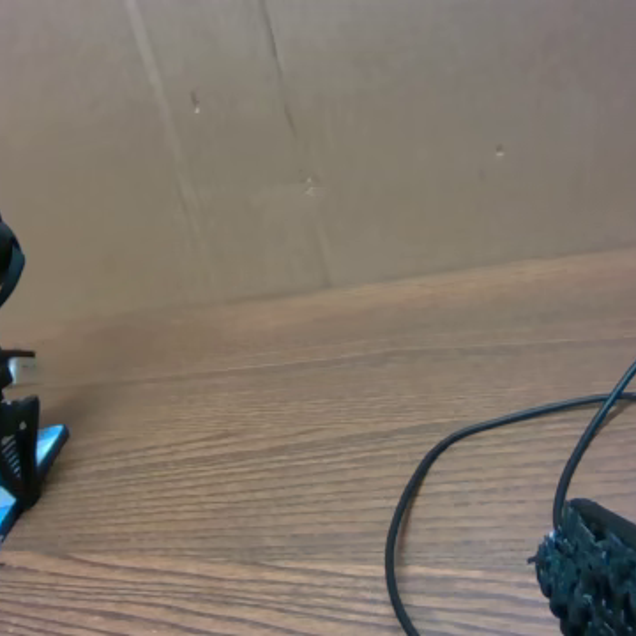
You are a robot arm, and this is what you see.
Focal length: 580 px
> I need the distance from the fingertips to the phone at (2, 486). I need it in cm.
39.0 cm
